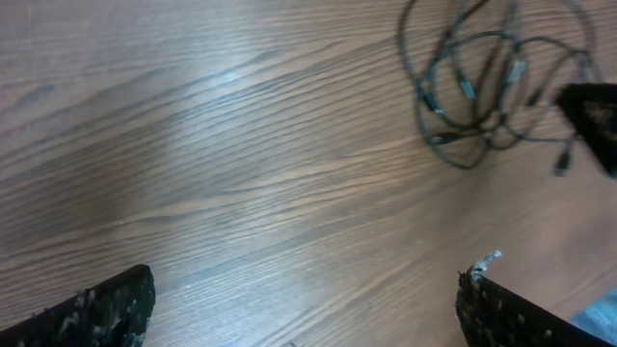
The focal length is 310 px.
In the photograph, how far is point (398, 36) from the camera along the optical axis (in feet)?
1.162

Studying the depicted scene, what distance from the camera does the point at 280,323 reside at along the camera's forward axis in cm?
35.4

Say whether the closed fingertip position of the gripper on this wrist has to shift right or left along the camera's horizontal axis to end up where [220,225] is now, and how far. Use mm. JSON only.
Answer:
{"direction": "left", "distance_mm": 87}

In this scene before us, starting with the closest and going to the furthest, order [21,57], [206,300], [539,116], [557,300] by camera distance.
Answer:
1. [21,57]
2. [206,300]
3. [539,116]
4. [557,300]

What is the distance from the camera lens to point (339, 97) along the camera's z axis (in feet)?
1.109

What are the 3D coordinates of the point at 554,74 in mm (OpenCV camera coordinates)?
(372, -151, 469)

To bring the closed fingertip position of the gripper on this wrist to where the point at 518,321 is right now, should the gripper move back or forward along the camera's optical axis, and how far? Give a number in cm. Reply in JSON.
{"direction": "back", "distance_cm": 2.6}

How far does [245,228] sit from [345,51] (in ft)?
0.701

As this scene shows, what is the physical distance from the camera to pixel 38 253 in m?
0.254

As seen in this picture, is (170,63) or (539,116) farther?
(539,116)

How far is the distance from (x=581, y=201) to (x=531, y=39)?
31.6 cm

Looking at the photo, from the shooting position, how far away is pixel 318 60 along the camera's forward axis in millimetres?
322

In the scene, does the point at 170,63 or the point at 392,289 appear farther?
the point at 392,289

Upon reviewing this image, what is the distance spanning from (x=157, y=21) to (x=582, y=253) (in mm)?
766

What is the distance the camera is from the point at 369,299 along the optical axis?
0.399 m

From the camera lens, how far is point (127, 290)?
82 mm

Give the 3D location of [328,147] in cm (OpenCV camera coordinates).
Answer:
(2.1, -2.9, 34.2)

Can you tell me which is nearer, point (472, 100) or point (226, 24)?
point (226, 24)

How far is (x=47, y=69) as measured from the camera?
9.40 inches

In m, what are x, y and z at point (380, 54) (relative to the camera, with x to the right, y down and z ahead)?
(0.079, -0.134, 0.349)

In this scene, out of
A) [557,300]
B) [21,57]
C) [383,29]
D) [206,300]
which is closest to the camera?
[21,57]

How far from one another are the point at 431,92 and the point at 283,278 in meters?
0.282

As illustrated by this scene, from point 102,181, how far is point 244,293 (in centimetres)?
17.4

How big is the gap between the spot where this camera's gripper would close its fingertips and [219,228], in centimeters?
23.3

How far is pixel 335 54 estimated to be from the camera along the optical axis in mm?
328

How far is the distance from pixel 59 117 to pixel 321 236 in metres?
0.266

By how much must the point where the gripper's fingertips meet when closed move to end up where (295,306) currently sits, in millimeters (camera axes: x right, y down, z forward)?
(-15, 117, 263)
